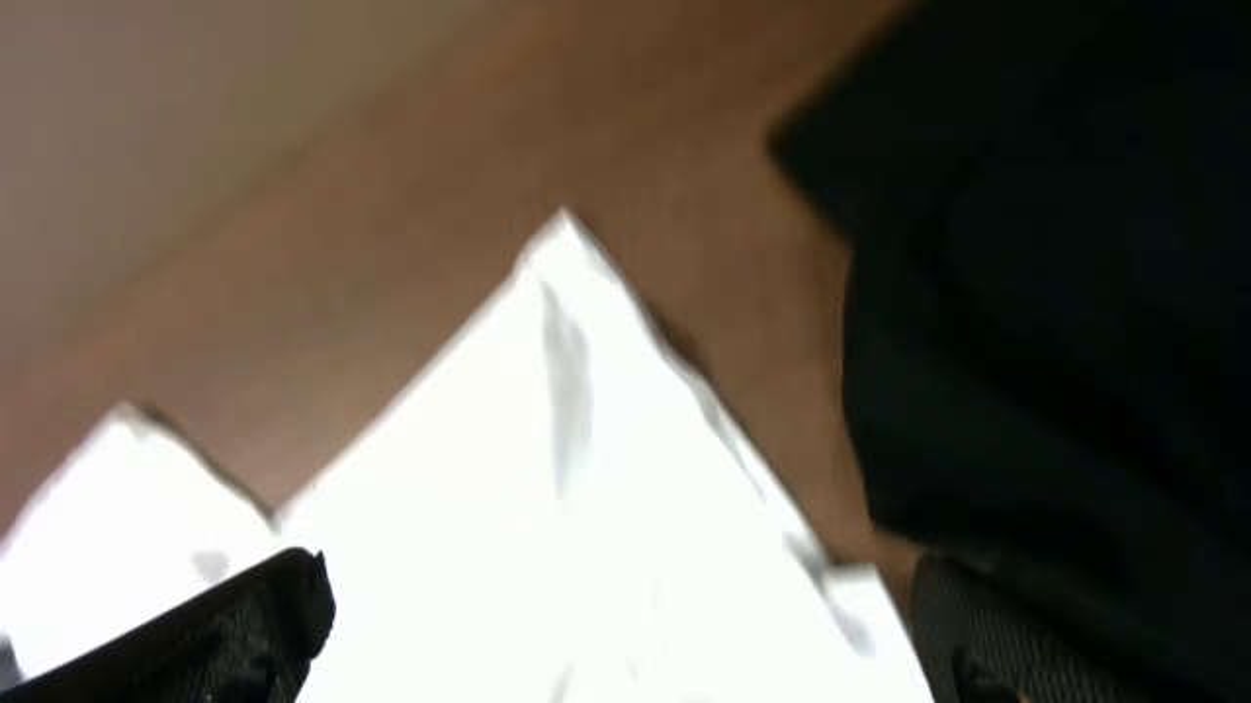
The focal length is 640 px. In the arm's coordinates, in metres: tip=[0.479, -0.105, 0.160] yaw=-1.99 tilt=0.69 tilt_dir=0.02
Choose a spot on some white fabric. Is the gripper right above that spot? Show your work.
White fabric: at (554, 524)
Where the gripper would land: (762, 513)
Gap right in the image ≈ -0.092 m
Gap up in the image ≈ -0.008 m
Image right, in the arm's axes = (cos(yaw), sin(yaw)) = (cos(-1.99), sin(-1.99)) = (-0.407, -0.913)
Image up, in the arm's axes = (-sin(yaw), cos(yaw)) = (0.913, -0.407)
Move = gap right × image right + gap up × image up = -0.092 × (-0.407, -0.913) + (-0.008) × (0.913, -0.407) = (0.030, 0.087) m
Target = tip + move = (0.479, -0.105) + (0.030, 0.087) = (0.509, -0.018) m
Distance to move = √(0.030² + 0.087²) = 0.092 m
Lined up (within 0.02 m)? 0.092 ≥ 0.02, so no
